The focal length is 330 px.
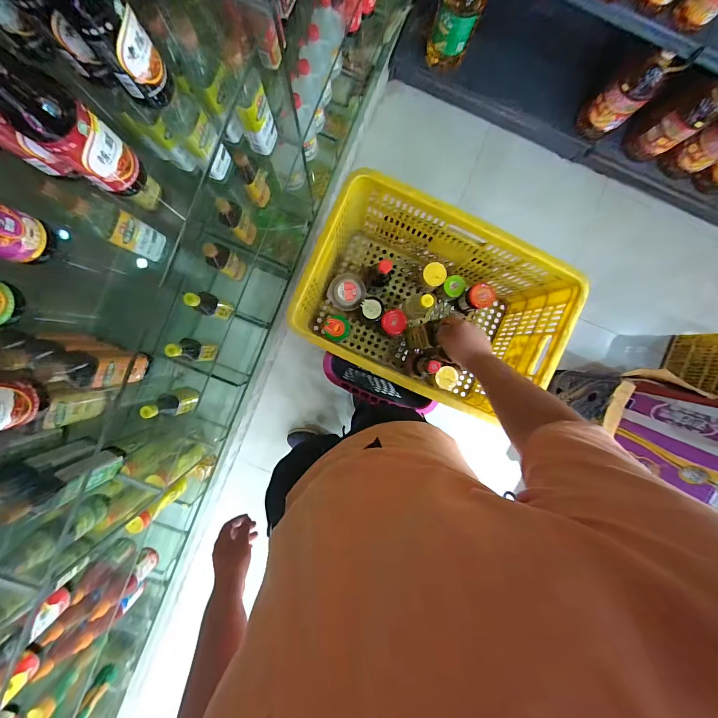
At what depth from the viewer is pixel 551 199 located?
1.71 metres

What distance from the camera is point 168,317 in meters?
1.05

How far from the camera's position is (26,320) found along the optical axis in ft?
2.13

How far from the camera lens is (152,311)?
0.97 meters

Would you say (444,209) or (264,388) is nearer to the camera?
(444,209)

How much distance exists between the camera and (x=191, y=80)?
592 mm

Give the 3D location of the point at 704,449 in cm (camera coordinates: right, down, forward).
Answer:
(106.1, 27.7, 100.9)

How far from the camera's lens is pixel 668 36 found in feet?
3.30

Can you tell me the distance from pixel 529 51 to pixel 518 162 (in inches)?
18.43

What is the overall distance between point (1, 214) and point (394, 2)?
136.3cm

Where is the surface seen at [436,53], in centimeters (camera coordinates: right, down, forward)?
(30.8, -121.9, 131.3)

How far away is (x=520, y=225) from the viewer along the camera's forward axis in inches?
75.43

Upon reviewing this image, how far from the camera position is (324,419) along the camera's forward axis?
1517 millimetres

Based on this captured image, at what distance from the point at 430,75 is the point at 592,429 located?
1677 mm

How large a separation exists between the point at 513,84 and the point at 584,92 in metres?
0.30

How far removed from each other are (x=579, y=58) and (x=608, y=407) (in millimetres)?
1277

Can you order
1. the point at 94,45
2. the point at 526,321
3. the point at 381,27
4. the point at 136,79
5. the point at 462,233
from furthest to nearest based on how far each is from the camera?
the point at 381,27 > the point at 526,321 > the point at 462,233 > the point at 136,79 > the point at 94,45

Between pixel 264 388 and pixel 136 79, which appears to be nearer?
pixel 136 79

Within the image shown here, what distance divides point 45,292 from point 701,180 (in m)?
2.35

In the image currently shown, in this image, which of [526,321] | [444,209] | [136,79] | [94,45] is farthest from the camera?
[526,321]

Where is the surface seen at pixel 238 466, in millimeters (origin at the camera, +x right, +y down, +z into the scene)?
(-534, 477, 1462)

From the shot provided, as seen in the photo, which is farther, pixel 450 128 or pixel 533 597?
pixel 450 128

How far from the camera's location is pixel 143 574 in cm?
103.5
